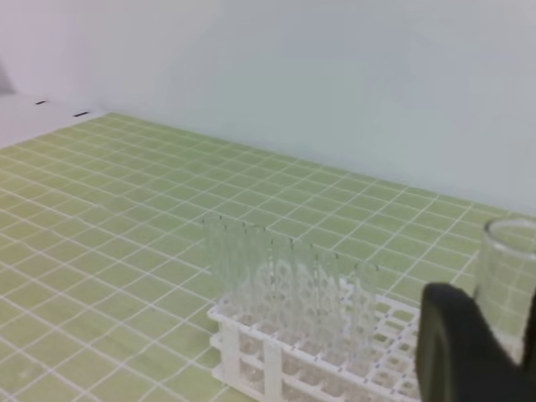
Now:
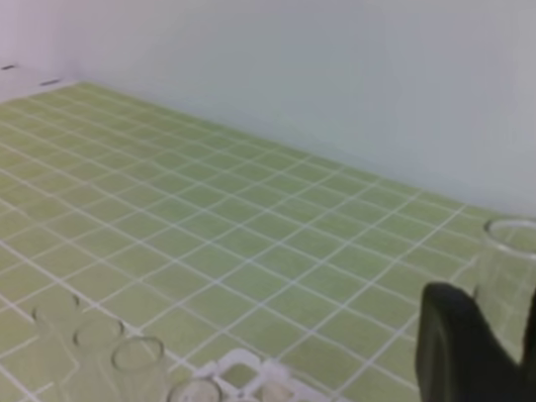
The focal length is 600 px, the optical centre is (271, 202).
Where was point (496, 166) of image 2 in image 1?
[429, 159]
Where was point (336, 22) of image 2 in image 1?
[312, 63]
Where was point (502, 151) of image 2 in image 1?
[432, 148]
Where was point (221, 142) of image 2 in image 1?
[230, 153]
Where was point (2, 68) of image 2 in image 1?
[36, 103]
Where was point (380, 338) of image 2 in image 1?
[355, 266]
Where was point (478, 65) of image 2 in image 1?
[411, 91]
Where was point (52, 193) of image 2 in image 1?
[119, 194]
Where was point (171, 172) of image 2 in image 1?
[199, 176]
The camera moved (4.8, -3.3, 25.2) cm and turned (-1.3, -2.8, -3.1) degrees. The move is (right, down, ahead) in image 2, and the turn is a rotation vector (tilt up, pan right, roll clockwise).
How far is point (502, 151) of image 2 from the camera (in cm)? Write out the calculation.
In image 1: (432, 148)
Lens distortion: small
Without the rotation = (432, 148) rotated by (1.3, 2.8, 3.1) degrees = (467, 143)
Disparity in x = 467 - 502 = -35 px
Pixels from centre = 467 - 271 = 196 px
Depth = (focal length * move right - pixels from centre * move ahead) / disparity = (600 * 4.8 - 196 * 25.2) / (-35) = (2880 - 4939.2) / (-35) = -2059.2 / (-35) = 58.8 cm
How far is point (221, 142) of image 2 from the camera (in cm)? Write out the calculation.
In image 1: (230, 153)
Lens distortion: small
Without the rotation = (230, 153) rotated by (1.3, 2.8, 3.1) degrees = (262, 138)
Disparity in x = 262 - 221 = 41 px
Pixels from centre = 262 - 271 = -9 px
Depth = (focal length * move right - pixels from centre * move ahead) / disparity = (600 * 4.8 - (-9) * 25.2) / 41 = (2880 - (-226.8)) / 41 = 3106.8 / 41 = 75.8 cm
